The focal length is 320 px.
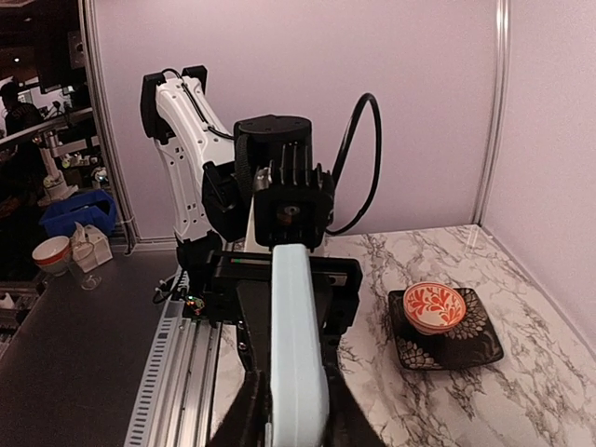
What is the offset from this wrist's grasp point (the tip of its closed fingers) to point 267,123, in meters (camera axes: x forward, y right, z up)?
(0.154, -0.019, 0.129)

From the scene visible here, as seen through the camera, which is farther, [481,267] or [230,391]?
[481,267]

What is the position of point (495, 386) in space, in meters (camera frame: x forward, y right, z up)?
(0.402, 0.336, -0.269)

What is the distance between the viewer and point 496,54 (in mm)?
666

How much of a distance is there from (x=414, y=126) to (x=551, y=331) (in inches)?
23.09

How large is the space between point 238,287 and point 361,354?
15.77 inches

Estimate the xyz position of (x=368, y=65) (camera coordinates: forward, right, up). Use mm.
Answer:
(684, 185, 367)

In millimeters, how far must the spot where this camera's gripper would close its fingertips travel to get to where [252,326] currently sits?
67

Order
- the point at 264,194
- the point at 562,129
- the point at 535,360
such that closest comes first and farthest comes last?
the point at 264,194 < the point at 535,360 < the point at 562,129

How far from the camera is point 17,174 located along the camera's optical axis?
2448 millimetres

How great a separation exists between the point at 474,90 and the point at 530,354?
66.1 cm

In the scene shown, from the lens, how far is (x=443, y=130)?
0.771 meters

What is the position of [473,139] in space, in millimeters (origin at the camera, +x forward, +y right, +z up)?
(787, 518, 231)

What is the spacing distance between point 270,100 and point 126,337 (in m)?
0.601

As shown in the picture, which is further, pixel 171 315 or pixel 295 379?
pixel 171 315

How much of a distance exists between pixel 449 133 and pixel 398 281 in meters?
0.433

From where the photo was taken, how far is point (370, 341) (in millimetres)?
525

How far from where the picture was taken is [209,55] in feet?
2.126

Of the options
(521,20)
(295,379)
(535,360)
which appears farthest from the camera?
(521,20)

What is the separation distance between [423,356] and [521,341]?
21.6cm

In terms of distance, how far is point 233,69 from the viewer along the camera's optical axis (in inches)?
26.35

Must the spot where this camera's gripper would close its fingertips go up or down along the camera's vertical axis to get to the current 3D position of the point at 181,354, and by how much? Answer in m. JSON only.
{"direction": "down", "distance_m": 0.183}

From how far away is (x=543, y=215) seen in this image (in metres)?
0.604

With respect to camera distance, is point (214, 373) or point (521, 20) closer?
point (214, 373)

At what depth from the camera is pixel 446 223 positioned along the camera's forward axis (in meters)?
0.906

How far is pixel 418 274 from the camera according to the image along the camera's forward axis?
677 millimetres

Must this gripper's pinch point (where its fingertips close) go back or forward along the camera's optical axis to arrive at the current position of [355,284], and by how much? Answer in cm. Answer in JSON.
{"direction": "forward", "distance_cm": 10.9}
